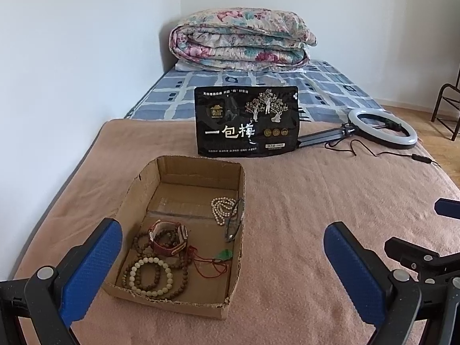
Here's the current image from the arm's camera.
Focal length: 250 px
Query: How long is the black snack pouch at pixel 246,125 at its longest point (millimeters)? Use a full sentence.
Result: In real life, the black snack pouch at pixel 246,125 is about 233 millimeters long.
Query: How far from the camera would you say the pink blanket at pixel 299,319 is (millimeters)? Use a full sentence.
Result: Along the camera's viewing axis, the pink blanket at pixel 299,319 is 245 millimeters out.
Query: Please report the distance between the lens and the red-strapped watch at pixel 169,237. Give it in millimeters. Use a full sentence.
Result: The red-strapped watch at pixel 169,237 has a depth from the camera of 349 millimeters.
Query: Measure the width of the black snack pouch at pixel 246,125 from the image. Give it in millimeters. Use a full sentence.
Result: The width of the black snack pouch at pixel 246,125 is 154 millimeters.
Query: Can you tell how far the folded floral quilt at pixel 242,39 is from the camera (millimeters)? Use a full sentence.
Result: The camera is separated from the folded floral quilt at pixel 242,39 by 1125 millimeters.
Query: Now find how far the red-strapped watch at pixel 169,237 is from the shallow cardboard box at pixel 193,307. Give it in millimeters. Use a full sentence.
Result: The red-strapped watch at pixel 169,237 lies at a distance from the shallow cardboard box at pixel 193,307 of about 142 millimeters.
